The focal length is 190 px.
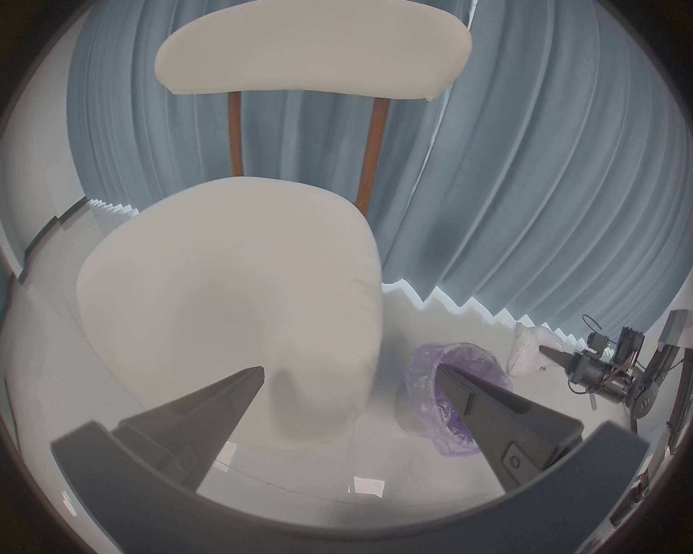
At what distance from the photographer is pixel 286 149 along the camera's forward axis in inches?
19.17

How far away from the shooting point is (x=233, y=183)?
0.28 metres

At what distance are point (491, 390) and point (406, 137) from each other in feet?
1.80

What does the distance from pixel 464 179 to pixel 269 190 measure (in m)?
0.54

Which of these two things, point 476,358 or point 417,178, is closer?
point 476,358

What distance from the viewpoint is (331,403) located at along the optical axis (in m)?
0.11

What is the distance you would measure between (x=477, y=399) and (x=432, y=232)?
0.66m

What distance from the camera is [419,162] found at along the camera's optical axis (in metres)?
0.42

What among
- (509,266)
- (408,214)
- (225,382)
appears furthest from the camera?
(509,266)

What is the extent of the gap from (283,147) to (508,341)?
1.21m

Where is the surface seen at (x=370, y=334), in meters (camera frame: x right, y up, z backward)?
(0.019, -0.045, -0.144)

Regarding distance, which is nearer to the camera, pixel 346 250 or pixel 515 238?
pixel 346 250

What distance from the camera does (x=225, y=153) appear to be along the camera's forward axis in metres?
0.53

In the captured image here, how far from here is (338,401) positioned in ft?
0.36

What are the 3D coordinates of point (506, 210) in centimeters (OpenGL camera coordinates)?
(52.9, 21.9, -47.8)

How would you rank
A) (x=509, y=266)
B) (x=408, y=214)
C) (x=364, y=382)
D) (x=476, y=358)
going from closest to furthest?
(x=364, y=382), (x=476, y=358), (x=408, y=214), (x=509, y=266)

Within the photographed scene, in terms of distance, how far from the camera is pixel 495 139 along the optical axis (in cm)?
35.0

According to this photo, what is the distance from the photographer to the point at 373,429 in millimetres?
425

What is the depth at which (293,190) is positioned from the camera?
0.29 meters

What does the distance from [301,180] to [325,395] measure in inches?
23.20

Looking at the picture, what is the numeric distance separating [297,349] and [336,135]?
1.794ft

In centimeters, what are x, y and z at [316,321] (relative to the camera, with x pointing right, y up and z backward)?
(-2.3, -3.4, -14.0)

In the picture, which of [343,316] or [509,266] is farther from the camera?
[509,266]
